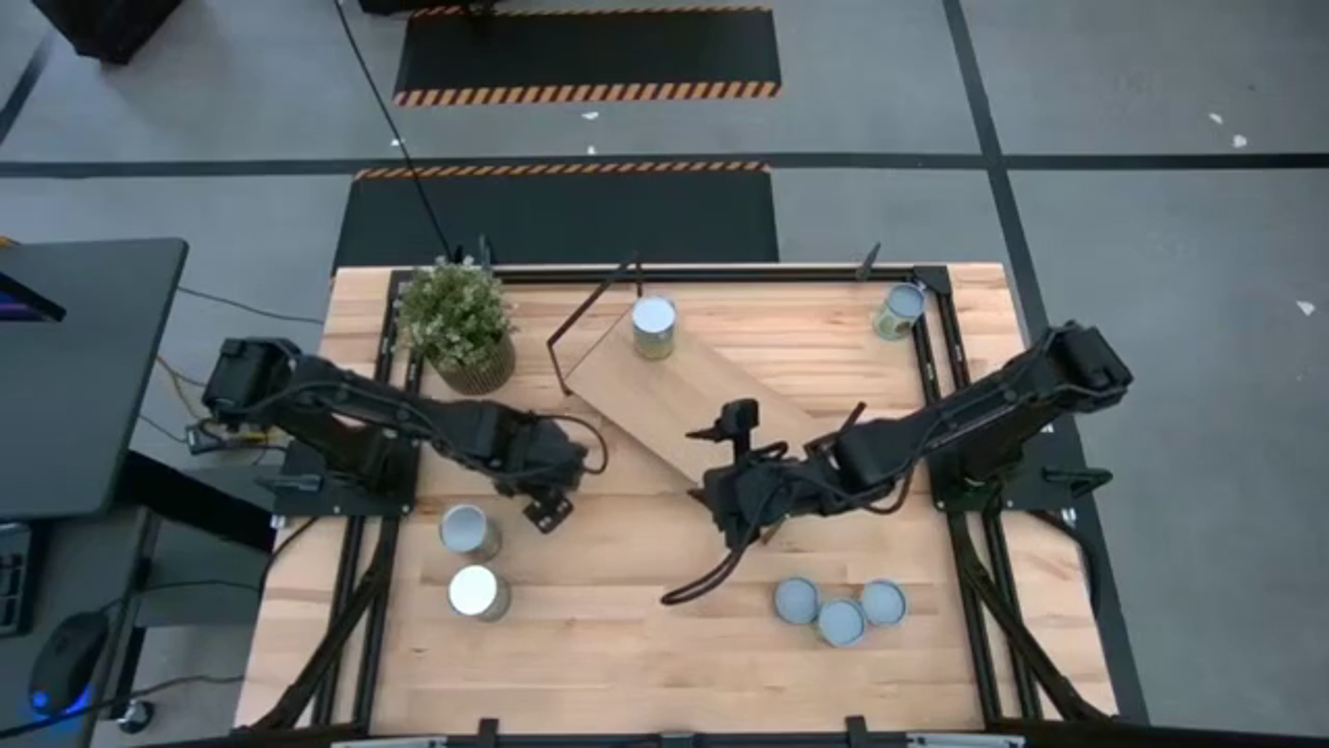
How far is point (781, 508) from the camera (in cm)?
66.1
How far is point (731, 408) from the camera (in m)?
0.774
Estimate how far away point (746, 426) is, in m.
0.785
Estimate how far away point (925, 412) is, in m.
0.682
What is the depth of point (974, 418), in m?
0.660
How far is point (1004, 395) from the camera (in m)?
0.653
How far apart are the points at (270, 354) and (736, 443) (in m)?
0.520
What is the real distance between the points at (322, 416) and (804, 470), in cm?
57.7
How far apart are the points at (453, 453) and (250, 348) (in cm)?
23.2
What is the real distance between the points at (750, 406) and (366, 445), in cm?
52.1
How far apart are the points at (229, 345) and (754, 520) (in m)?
0.614
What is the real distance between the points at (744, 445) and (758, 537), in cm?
12.2
